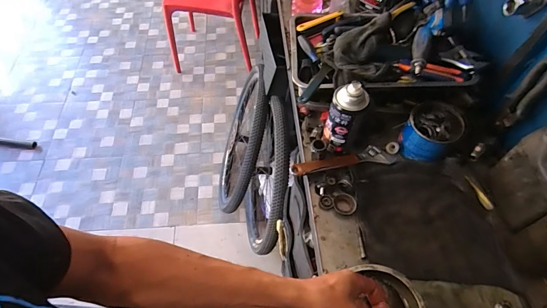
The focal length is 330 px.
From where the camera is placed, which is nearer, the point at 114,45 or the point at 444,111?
the point at 444,111

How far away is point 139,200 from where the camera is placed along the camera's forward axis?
5.250 feet

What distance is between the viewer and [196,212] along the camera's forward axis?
1.581 metres

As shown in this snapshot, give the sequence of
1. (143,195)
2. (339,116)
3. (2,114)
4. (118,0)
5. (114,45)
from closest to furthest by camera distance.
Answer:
(339,116) → (143,195) → (2,114) → (114,45) → (118,0)

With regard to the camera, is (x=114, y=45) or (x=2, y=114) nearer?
(x=2, y=114)

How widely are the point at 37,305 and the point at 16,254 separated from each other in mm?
42

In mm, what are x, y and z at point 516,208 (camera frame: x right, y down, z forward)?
(437, 98, 604)

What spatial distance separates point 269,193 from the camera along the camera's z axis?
4.365 ft

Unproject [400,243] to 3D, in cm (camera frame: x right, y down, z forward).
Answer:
(23.2, 16.4, 61.2)

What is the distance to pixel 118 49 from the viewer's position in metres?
2.173

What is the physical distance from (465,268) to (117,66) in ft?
7.026

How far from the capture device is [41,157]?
167.5 cm

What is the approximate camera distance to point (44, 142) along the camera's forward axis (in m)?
1.726

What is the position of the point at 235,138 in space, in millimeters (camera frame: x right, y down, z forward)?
(-165, -67, 1412)

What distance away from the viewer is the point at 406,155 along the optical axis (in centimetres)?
71.2

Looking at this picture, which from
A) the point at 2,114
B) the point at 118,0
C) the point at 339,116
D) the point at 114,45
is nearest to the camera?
the point at 339,116

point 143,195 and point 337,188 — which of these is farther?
point 143,195

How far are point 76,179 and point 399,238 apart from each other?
1595 millimetres

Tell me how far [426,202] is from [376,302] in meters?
0.280

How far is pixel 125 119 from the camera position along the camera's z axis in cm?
183.5

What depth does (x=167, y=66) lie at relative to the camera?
210.3 centimetres

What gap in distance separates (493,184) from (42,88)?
2201 millimetres

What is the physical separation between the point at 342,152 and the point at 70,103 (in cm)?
177.5
